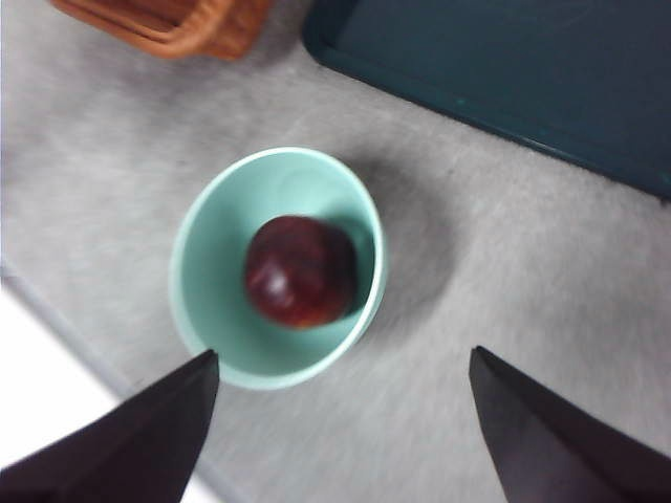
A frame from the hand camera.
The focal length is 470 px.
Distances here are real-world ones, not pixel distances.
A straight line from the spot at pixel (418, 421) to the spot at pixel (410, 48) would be 8.6 in long.
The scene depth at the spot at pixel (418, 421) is 9.8 in.
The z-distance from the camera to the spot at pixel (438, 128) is 10.8 in.
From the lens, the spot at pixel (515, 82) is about 10.2 in away.
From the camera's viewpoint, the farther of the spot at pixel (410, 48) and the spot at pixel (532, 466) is the spot at pixel (410, 48).
